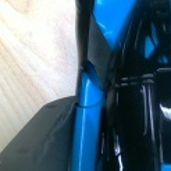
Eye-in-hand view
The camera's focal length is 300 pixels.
**Question:** Given the spot at column 35, row 28 and the spot at column 43, row 132, return the one closer to the camera.
**Answer:** the spot at column 43, row 132

**Question:** I'd like to know the distance between the spot at column 109, row 166 and the spot at column 43, row 132.
**Answer:** about 2.0 centimetres

**Question:** What depth does the camera see the spot at column 125, row 147 at?
**Answer:** about 8.1 centimetres

